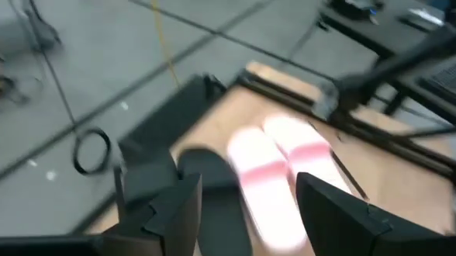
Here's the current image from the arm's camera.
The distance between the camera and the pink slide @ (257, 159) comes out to 17.8 inches.
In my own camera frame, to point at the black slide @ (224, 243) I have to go down.
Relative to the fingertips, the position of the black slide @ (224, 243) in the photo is lower.
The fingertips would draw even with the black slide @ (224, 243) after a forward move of 7.9 inches.
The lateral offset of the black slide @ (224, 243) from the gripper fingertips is 0.7 inches left.
